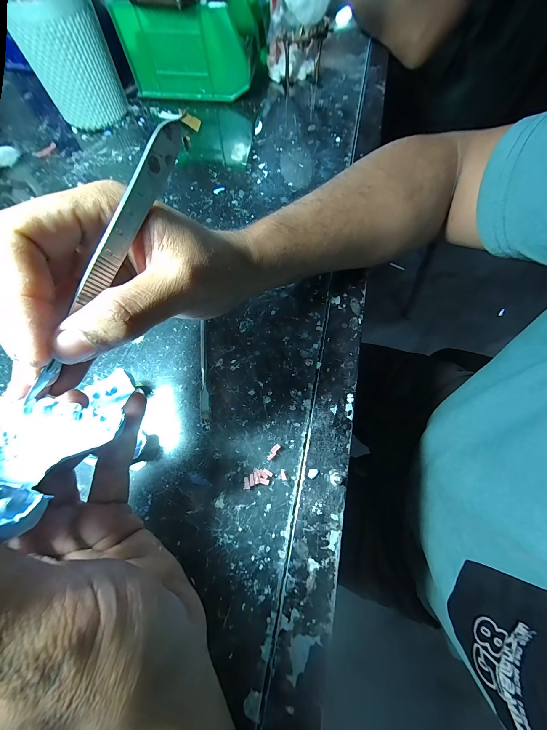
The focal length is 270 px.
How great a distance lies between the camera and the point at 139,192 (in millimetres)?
120

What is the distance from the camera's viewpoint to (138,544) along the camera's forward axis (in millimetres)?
136

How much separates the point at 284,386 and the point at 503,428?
0.189 metres

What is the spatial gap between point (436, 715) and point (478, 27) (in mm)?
1455

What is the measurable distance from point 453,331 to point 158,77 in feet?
3.932

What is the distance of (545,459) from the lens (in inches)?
7.52

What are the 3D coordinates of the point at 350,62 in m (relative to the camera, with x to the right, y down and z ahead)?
(0.123, -0.485, 0.427)

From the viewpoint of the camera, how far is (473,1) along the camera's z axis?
1.269ft

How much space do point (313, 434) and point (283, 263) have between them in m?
0.129

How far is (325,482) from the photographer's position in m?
0.191

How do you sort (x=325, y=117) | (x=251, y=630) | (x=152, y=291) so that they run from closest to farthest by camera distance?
(x=152, y=291) → (x=251, y=630) → (x=325, y=117)

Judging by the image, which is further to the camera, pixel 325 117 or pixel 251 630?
pixel 325 117

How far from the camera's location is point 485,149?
0.220 metres

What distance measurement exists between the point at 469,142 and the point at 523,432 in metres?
0.247

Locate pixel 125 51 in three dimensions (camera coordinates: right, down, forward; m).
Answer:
(-0.196, -0.416, 0.352)

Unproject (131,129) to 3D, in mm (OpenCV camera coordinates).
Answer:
(-194, -323, 365)

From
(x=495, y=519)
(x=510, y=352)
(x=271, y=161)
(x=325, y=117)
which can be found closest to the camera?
(x=495, y=519)

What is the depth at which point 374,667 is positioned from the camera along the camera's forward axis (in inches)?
28.53

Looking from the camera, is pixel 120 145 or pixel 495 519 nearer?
pixel 495 519

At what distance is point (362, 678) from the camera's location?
719mm

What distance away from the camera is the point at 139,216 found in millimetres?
122

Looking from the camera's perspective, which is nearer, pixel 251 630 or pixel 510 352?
pixel 251 630

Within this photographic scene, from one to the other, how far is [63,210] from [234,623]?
232 millimetres
